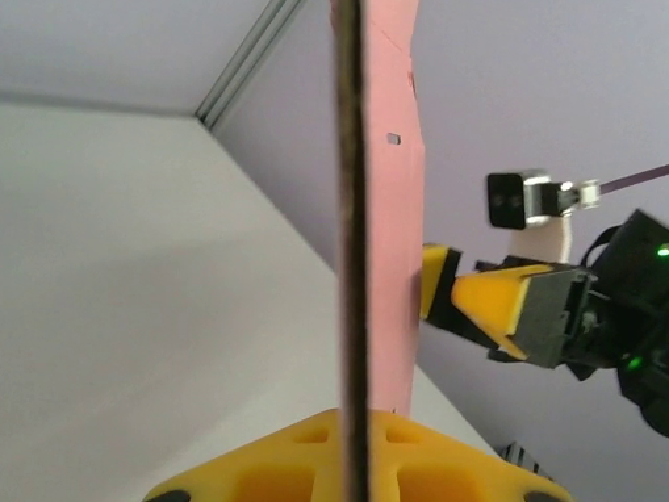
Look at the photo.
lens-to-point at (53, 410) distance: 37.1cm
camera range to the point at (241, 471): 7.0cm
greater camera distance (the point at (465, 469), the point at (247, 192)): The point at (247, 192)
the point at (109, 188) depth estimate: 57.8cm
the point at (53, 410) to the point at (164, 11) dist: 51.8cm
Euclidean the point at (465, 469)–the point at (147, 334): 44.7cm
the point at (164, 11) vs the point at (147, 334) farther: The point at (164, 11)
